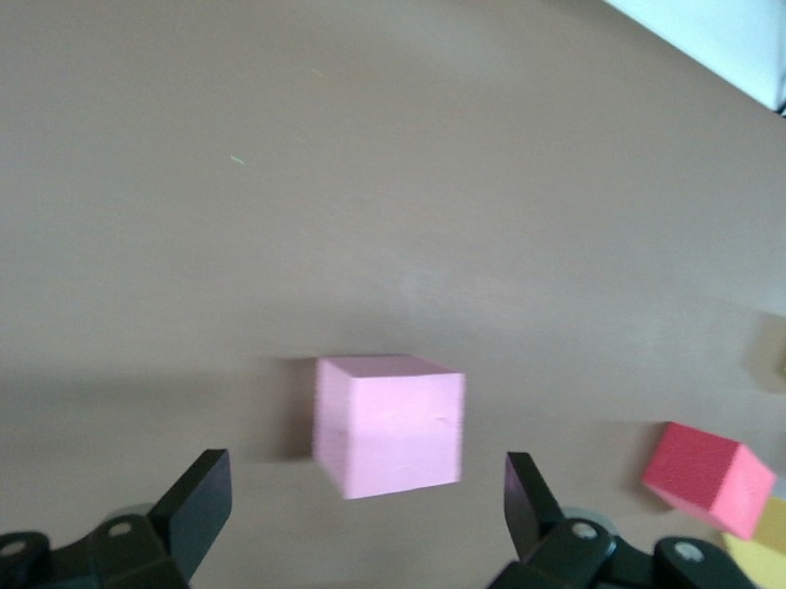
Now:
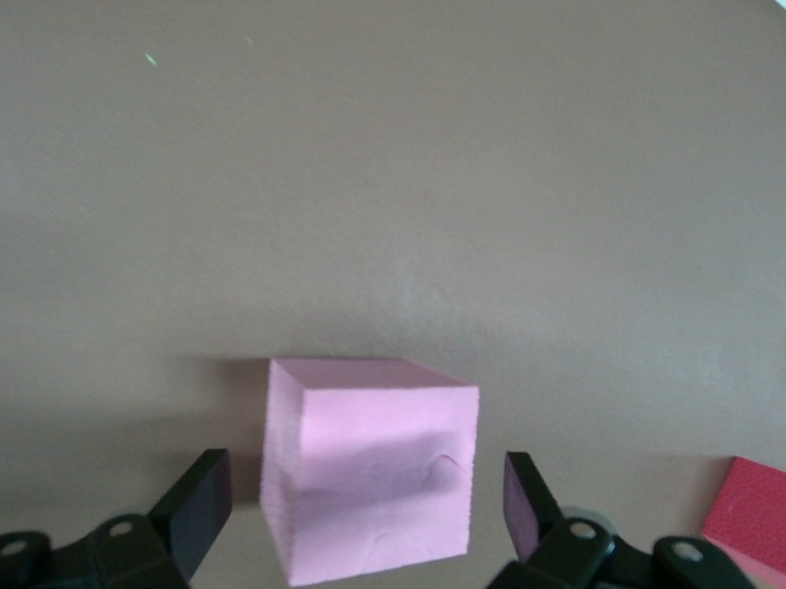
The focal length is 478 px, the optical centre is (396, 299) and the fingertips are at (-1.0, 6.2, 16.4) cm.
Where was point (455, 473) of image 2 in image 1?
[449, 428]
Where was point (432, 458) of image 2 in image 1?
[432, 419]
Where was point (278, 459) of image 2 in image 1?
[330, 424]
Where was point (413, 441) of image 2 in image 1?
[420, 409]
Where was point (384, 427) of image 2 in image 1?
[401, 401]
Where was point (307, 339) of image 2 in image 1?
[343, 343]
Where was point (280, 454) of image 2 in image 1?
[332, 421]
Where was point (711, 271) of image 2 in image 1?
[647, 278]
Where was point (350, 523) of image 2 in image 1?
[380, 463]
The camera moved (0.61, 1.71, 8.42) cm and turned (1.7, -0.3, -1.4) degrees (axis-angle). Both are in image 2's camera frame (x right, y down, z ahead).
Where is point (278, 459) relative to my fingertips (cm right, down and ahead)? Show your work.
Same point in image 1: (330, 424)
Lens distortion: small
With the camera's turn undone = (330, 424) rotated by (-1.7, 0.3, 1.4) degrees = (329, 438)
Disparity in x = 329 - 278 = 51 px
Pixels from centre = 329 - 396 = -67 px
Depth = (focal length * move right - pixels from centre * move ahead) / disparity = (478 * 0.61 - (-67) * 8.42) / 51 = (291.58 - (-564.14)) / 51 = 855.72 / 51 = 16.8 cm
Right of the camera = (x - centre x) * depth / focal length = (278 - 396) * 16.8 / 478 = -4.1 cm
Down from the camera = (y - centre y) * depth / focal length = (459 - 299) * 16.8 / 478 = 5.6 cm
From the fingertips = (right, down, depth) - fingertips = (-4.1, 5.6, 16.8) - (-1.0, 6.2, 16.4) = (-3.1, -0.6, 0.4) cm
Between the fingers? maybe
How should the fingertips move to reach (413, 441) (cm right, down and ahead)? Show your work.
Same point in image 1: (420, 409)
Lens distortion: small
With the camera's turn undone = (420, 409) rotated by (-1.7, 0.3, 1.4) degrees = (420, 425)
Disparity in y = 425 - 441 = -16 px
Pixels from centre = 425 - 299 = 126 px
Depth = (focal length * move down - pixels from centre * move ahead) / disparity = (478 * 1.71 - 126 * 8.42) / (-16) = (817.38 - 1060.92) / (-16) = -243.54 / (-16) = 15.2 cm
Right of the camera = (x - centre x) * depth / focal length = (413 - 396) * 15.2 / 478 = 0.5 cm
Down from the camera = (y - centre y) * depth / focal length = (441 - 299) * 15.2 / 478 = 4.5 cm
From the fingertips = (right, down, depth) - fingertips = (0.5, 4.5, 15.2) - (-1.0, 6.2, 16.4) = (1.5, -1.7, -1.2) cm
Between the fingers? maybe
